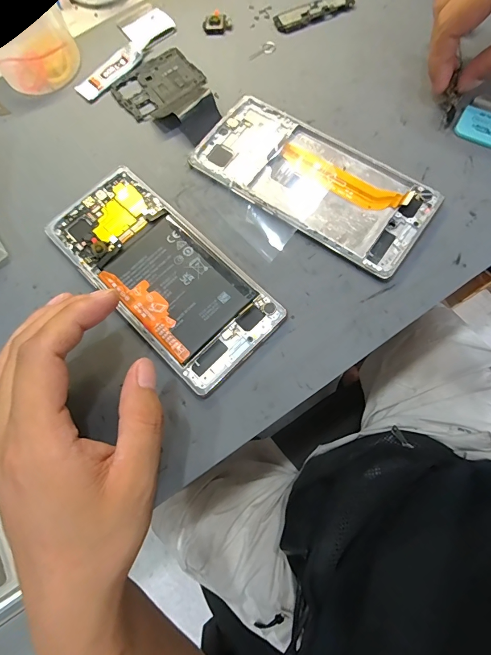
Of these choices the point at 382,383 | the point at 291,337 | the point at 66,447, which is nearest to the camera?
the point at 66,447

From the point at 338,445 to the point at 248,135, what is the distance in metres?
0.403

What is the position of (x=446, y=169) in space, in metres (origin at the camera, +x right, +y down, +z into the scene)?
(0.136, -0.107, 0.241)

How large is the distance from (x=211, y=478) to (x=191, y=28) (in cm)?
47.8

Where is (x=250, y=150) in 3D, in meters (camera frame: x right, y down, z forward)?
(0.004, -0.125, 0.252)

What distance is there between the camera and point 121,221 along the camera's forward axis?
238 mm

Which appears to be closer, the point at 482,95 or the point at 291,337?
the point at 291,337

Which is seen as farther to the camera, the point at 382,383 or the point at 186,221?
the point at 382,383

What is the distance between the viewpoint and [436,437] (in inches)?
17.55

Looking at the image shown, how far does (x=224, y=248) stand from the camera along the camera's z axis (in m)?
0.229

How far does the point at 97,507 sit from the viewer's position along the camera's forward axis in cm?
14.0

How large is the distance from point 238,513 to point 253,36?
488 mm

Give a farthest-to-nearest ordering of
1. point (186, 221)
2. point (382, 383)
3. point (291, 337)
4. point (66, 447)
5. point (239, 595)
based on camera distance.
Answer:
1. point (382, 383)
2. point (239, 595)
3. point (186, 221)
4. point (291, 337)
5. point (66, 447)

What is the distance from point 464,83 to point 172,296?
24.2 cm

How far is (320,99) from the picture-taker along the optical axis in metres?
0.266

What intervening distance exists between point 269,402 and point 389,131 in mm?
208

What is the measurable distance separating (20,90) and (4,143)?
5.0cm

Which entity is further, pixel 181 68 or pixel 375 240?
pixel 181 68

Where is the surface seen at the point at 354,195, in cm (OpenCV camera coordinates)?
(7.3, -8.8, 23.8)

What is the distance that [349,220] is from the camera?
232 millimetres

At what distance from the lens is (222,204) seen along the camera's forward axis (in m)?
0.243

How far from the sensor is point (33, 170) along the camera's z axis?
26.4 centimetres

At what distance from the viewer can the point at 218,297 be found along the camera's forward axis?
0.217m
